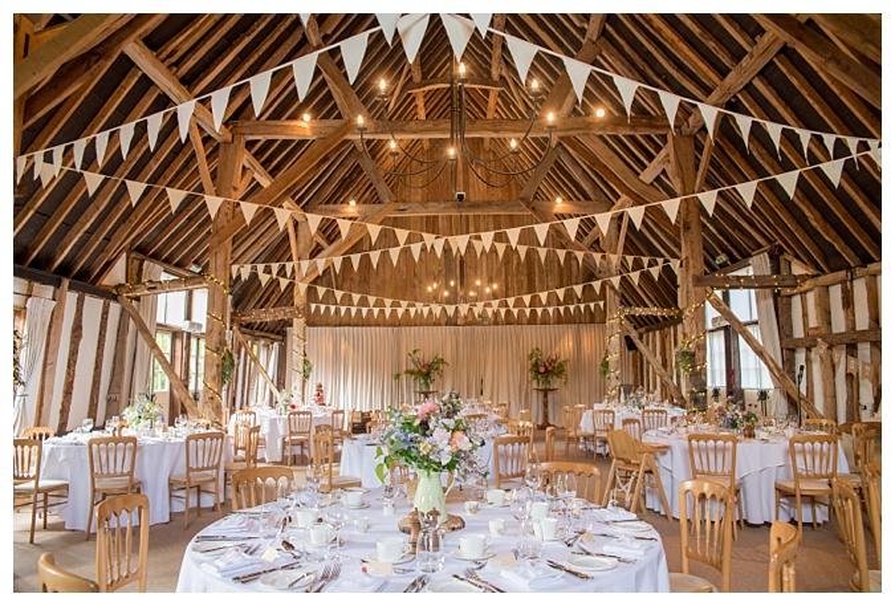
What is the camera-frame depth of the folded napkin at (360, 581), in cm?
229.0
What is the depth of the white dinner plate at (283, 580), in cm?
233.6
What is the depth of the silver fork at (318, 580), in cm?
236.1
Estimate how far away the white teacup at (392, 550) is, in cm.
249.0
